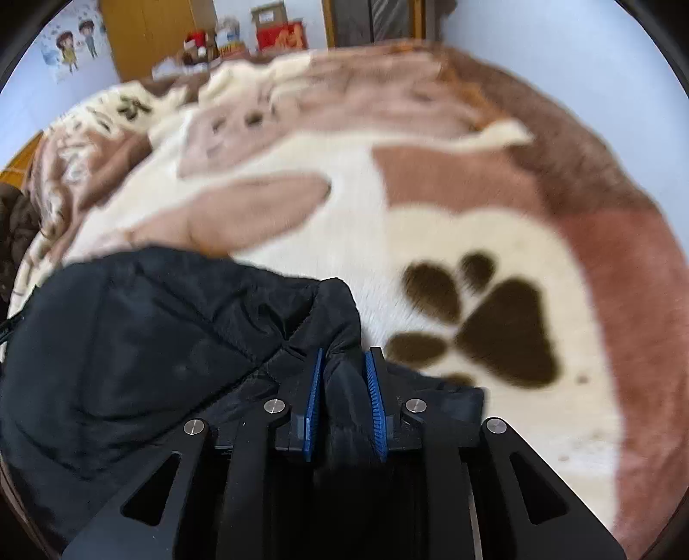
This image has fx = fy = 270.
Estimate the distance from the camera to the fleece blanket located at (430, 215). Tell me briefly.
Roughly 19.5 centimetres from the viewpoint.
